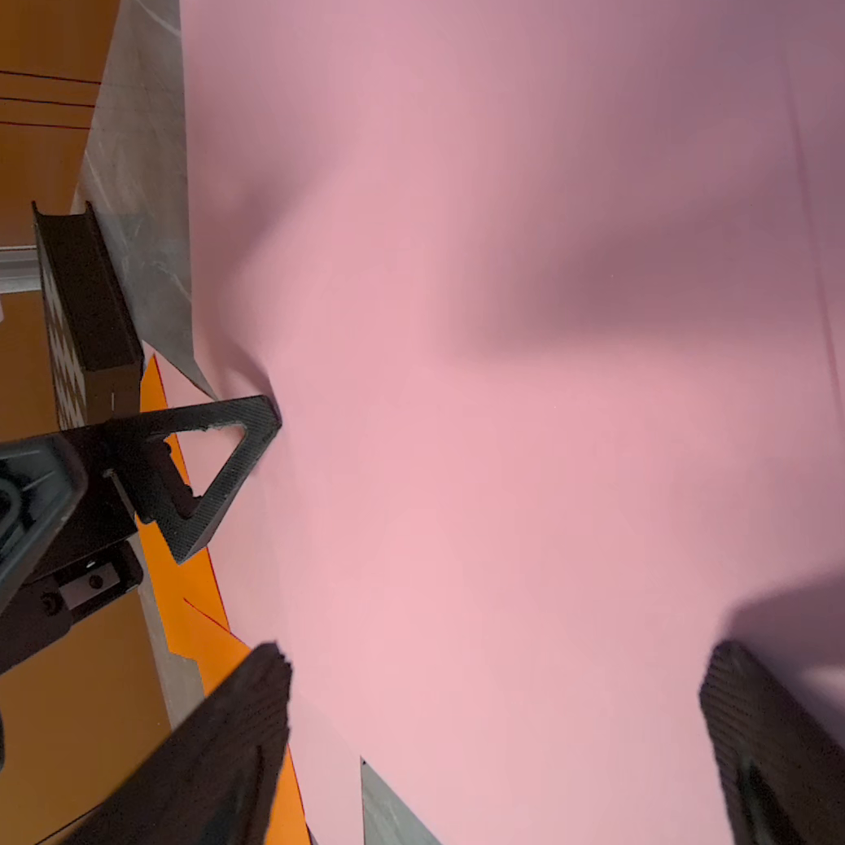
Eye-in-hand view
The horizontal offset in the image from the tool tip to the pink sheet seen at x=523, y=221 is 0.4 cm right.
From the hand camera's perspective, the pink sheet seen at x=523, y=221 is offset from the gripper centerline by 6.0 cm up.
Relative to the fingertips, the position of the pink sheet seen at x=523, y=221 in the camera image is higher.
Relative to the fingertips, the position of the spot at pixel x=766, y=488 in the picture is higher.
